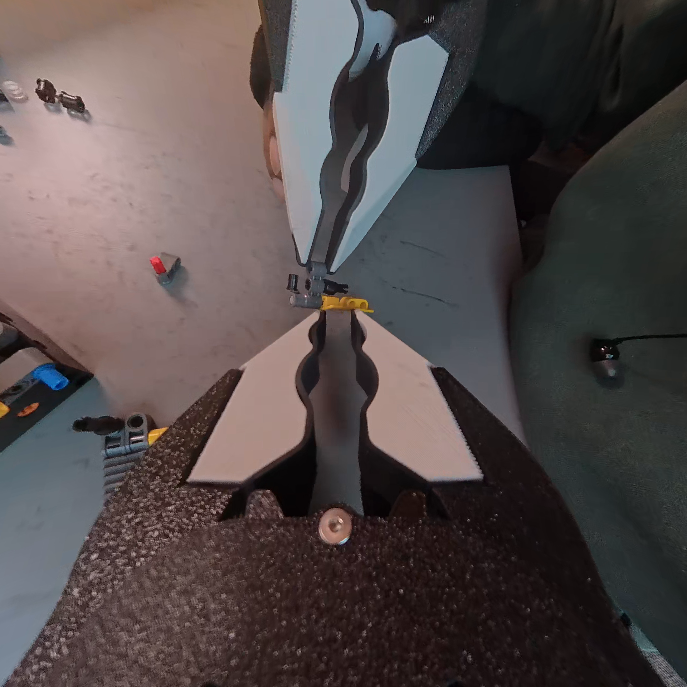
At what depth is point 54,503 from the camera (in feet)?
0.37

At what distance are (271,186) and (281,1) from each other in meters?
0.09

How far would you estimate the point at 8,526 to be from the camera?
0.348ft

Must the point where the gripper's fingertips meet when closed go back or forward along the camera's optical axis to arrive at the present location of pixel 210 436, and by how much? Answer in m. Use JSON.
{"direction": "back", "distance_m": 0.080}

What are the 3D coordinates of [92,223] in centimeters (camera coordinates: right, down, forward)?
(-12.7, -6.1, 14.6)

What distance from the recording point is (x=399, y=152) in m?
0.13

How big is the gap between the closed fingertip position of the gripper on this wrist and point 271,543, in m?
0.12

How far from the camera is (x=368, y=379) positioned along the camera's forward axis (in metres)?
0.10

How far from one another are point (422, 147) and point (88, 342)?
6.90 inches

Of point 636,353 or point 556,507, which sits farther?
point 636,353

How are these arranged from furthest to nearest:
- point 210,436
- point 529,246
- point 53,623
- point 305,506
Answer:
1. point 529,246
2. point 305,506
3. point 210,436
4. point 53,623

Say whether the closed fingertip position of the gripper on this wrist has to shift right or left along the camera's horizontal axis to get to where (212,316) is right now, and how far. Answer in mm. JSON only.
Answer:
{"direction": "left", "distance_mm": 68}

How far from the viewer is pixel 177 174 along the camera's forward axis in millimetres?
167

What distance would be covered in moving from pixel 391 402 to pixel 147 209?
0.545 ft

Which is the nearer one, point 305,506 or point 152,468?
point 152,468

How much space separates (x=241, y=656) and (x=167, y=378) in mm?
122

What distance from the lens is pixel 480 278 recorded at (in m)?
0.21

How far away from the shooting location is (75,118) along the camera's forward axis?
6.24 inches

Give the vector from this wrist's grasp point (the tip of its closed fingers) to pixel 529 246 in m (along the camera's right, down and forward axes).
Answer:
(0.154, -0.066, 0.086)

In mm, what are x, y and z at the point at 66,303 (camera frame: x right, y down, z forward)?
(-127, -18, 132)

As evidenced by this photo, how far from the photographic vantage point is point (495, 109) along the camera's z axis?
0.781 feet

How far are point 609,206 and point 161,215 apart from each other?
0.26 meters

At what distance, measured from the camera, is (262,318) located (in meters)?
0.16

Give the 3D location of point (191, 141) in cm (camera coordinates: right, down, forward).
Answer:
(-9.3, -12.3, 17.5)

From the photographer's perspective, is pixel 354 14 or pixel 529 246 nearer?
pixel 354 14

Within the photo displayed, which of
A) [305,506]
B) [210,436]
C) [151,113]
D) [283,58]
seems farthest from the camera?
[151,113]

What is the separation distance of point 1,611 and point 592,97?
18.10 inches
